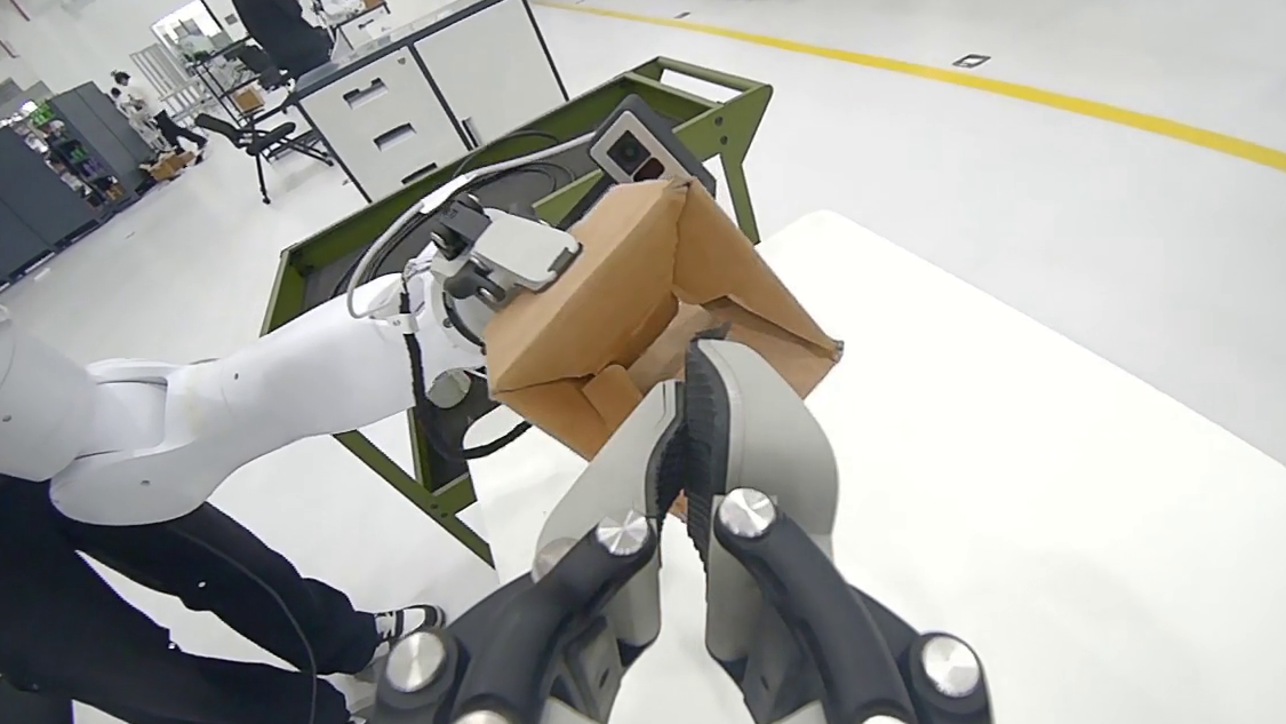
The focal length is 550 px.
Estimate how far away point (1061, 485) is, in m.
0.430
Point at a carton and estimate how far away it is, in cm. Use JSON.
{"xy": [665, 269], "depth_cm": 17.9}
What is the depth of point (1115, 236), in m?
1.385
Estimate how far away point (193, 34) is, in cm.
447.7
